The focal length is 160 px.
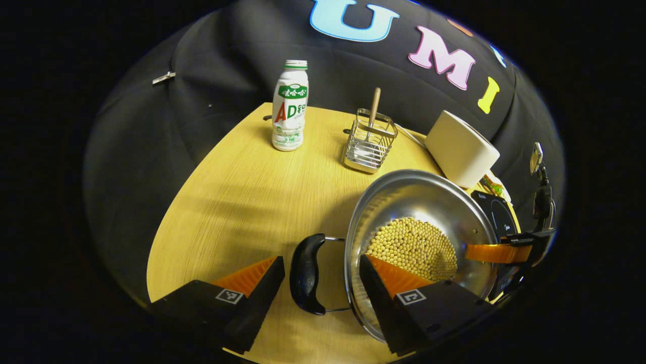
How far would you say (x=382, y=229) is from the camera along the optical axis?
227 mm

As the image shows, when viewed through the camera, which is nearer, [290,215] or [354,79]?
[290,215]

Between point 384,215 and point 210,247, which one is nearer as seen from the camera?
point 210,247

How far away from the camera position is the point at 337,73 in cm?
46.5

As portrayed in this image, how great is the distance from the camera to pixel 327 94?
542 millimetres

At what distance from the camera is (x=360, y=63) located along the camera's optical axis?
42.9 centimetres

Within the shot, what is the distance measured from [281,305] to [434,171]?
0.478 metres

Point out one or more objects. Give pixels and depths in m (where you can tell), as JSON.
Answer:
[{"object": "black induction cooktop", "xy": [497, 212]}, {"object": "steel pot", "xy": [419, 197], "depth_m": 0.244}, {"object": "white appliance", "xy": [462, 146], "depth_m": 0.303}, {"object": "wooden-handled utensil", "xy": [375, 108], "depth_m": 0.294}, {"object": "wooden table", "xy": [242, 202], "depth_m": 0.214}, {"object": "drink bottle", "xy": [289, 108], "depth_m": 0.243}]

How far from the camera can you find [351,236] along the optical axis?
0.144 metres

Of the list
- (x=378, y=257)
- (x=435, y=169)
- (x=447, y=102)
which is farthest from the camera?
(x=447, y=102)

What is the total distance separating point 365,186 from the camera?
287mm

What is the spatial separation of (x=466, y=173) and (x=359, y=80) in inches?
20.25

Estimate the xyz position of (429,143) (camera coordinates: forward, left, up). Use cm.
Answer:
(44.9, -34.4, 15.8)

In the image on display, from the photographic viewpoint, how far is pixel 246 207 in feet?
0.691

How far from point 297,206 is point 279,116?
0.581 feet

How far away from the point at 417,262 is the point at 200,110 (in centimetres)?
83.4

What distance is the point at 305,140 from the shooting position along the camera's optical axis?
354 mm

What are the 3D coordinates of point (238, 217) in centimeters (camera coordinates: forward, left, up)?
(19.7, 12.0, -4.9)
